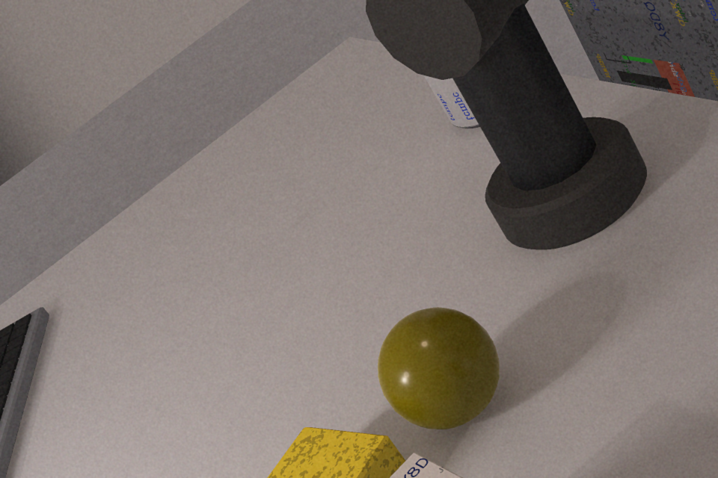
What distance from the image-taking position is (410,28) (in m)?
0.67

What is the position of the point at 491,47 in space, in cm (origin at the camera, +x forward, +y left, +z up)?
(67.1, -7.8, 11.2)

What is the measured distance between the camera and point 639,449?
55.0 cm

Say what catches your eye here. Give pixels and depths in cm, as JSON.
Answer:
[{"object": "ball", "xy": [438, 368], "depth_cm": 59.6}]

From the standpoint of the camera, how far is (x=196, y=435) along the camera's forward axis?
2.540ft

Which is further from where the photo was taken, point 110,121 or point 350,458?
point 110,121

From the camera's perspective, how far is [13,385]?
96.4cm

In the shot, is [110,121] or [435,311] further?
[110,121]

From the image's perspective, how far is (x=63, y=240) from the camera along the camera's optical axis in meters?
3.85

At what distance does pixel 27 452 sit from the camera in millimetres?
885

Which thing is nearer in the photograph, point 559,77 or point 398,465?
point 398,465

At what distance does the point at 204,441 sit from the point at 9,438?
22.2cm

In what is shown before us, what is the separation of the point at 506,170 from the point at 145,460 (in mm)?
314

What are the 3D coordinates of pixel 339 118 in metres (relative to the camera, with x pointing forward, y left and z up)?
(1.098, 0.018, 0.116)

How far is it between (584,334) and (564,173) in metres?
0.12

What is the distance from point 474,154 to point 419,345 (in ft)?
1.04

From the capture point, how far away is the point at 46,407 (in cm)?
93.0

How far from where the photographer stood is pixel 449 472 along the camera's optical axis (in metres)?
0.50
